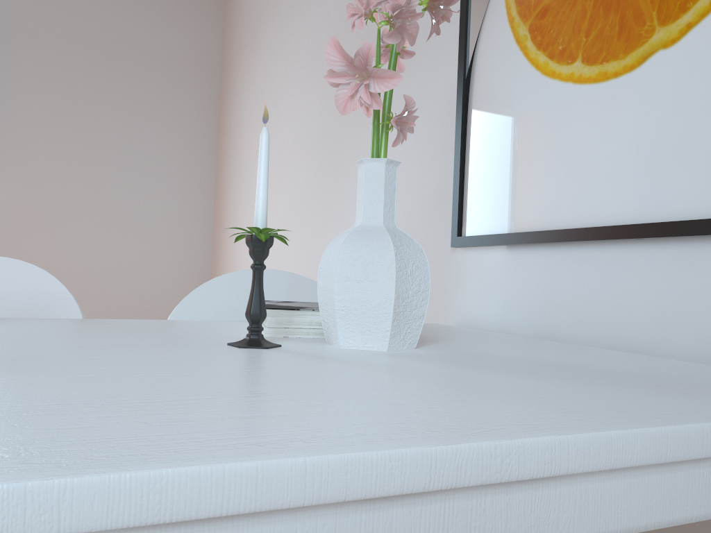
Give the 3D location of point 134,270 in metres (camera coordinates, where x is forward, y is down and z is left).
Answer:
(3.19, 0.06, 1.05)

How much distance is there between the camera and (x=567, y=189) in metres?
1.01

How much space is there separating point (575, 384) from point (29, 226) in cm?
299

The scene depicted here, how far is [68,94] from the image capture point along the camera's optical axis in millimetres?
3071

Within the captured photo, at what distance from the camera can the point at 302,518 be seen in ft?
0.99

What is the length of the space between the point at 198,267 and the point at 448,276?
224 centimetres

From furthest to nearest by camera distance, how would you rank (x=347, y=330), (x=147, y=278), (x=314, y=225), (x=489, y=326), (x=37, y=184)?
(x=147, y=278)
(x=37, y=184)
(x=314, y=225)
(x=489, y=326)
(x=347, y=330)

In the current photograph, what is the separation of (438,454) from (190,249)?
3.11 metres

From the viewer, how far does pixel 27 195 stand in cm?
299

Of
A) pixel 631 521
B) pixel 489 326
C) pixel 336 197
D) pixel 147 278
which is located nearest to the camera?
pixel 631 521

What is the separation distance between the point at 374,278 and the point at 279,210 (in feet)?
5.43

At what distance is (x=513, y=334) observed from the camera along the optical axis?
3.68 feet

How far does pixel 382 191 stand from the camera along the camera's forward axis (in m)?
0.78

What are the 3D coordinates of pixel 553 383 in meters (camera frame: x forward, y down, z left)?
(0.55, 0.11, -0.19)

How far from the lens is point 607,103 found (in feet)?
3.10

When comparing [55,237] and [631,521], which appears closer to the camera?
[631,521]

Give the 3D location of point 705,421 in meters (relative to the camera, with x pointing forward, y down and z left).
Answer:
(0.42, 0.11, -0.25)

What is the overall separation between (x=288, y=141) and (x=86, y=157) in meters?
1.34

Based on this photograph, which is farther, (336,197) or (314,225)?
(314,225)

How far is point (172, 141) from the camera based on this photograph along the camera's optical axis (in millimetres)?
3278

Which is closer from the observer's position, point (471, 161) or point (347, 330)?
point (347, 330)

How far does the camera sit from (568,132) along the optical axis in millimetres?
1014

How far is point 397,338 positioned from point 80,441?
49 cm
